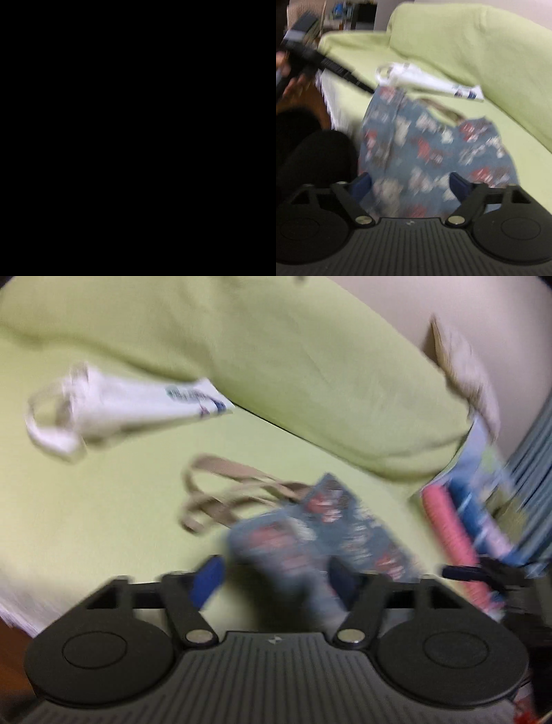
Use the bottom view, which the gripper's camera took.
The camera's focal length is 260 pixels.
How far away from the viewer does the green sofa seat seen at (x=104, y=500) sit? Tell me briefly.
Estimated at 248 millimeters.
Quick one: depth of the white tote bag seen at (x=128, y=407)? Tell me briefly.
The depth is 340 millimeters.
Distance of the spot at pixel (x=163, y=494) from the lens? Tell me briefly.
I'd say 301 millimeters.
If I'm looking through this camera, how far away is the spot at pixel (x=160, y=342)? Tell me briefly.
510 millimeters, roughly.
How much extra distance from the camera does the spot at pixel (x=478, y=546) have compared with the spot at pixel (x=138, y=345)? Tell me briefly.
Around 82 millimeters, I think.
